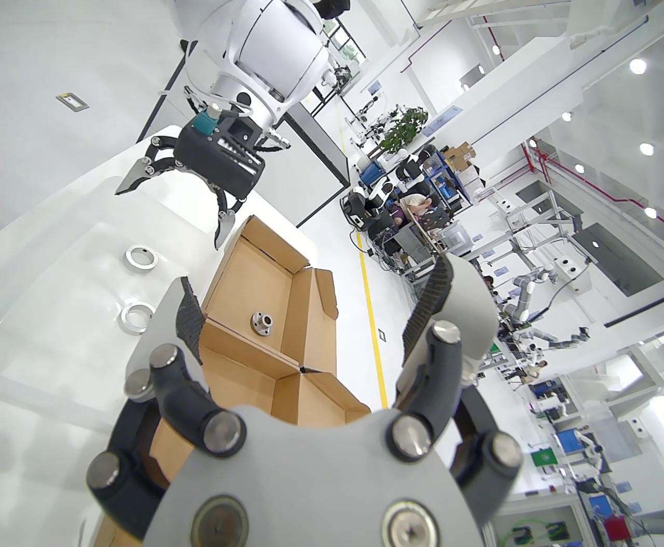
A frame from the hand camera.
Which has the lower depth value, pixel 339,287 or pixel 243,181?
pixel 243,181
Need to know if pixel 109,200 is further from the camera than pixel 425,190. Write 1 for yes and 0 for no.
0
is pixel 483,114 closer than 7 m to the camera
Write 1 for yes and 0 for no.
1
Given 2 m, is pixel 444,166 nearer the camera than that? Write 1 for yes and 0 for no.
0
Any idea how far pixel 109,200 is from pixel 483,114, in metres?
5.38
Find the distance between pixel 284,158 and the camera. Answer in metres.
1.00
